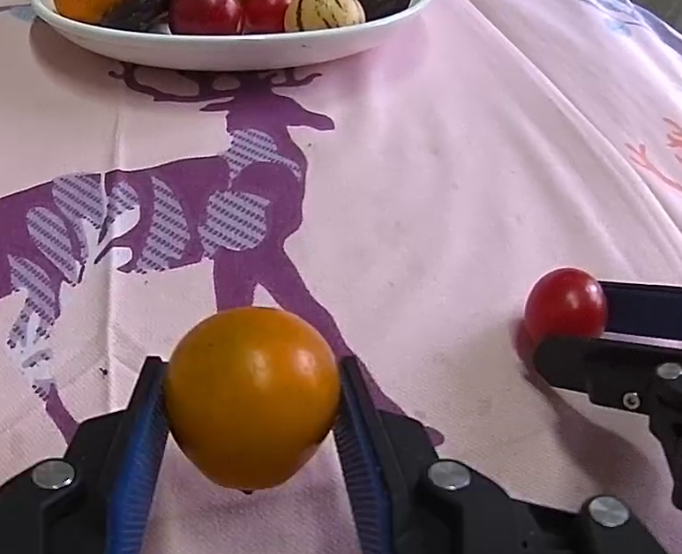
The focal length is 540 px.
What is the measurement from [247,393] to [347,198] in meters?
0.13

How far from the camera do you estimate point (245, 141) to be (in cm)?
22.9

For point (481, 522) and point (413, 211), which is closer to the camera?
point (481, 522)

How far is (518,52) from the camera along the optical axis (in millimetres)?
324

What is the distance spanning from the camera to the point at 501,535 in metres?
0.07

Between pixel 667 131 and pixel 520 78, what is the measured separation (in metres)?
0.10

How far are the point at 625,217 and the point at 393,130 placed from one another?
119 mm

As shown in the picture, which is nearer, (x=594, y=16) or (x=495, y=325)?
(x=495, y=325)

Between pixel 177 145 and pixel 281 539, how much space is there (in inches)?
6.53

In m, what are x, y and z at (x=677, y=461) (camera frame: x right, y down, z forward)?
(0.078, 0.042, 0.101)

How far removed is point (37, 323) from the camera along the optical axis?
0.515ft

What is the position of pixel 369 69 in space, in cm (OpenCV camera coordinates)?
(1.8, -11.3, 28.3)

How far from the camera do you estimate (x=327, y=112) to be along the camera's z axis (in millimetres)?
250

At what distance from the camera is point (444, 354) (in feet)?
0.57

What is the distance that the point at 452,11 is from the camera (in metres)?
0.35

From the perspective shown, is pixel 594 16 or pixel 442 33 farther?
pixel 594 16

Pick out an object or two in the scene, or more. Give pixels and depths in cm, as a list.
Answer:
- pink deer-print bench (478, 153): 24.7 cm
- orange fruit (253, 409): 9.9 cm

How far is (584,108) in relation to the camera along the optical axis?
28.9 centimetres
